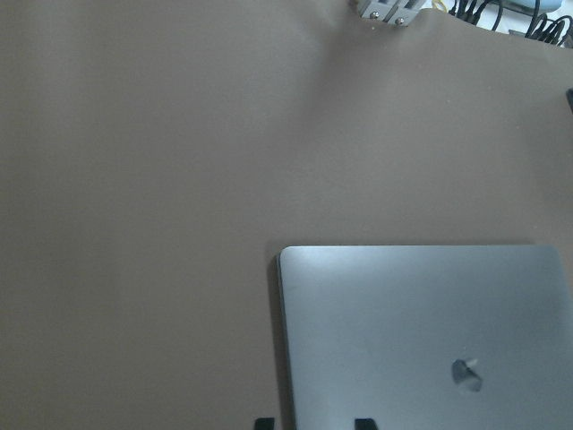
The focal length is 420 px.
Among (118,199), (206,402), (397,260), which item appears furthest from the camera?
(397,260)

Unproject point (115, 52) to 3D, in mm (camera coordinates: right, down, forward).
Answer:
(-157, -151, 381)

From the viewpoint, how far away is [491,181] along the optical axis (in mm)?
408

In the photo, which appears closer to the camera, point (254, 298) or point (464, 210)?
point (254, 298)

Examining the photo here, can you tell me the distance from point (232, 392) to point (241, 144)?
0.686ft

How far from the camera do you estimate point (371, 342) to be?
0.350 m

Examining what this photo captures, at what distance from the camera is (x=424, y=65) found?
1.415 feet

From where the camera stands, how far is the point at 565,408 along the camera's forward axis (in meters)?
0.357

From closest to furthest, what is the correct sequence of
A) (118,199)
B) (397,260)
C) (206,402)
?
(206,402) → (118,199) → (397,260)

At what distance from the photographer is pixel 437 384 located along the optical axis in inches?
13.74

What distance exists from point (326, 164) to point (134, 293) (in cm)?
19.9

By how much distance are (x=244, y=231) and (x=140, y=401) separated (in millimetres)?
153

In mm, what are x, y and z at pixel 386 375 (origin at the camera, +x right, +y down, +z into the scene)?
(82, 131, 345)

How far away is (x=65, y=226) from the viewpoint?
1.102 ft

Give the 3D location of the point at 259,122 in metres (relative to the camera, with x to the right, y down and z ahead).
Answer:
(-0.026, -0.088, 0.386)

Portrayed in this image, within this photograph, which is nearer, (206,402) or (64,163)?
(206,402)

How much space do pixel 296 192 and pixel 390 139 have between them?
0.359ft

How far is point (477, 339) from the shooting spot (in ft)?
1.193

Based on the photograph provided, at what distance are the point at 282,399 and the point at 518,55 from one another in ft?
1.411

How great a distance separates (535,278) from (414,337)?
0.431ft

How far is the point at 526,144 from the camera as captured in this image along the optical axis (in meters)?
0.426

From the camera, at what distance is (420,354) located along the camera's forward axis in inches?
13.93

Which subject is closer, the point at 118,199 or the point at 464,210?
the point at 118,199
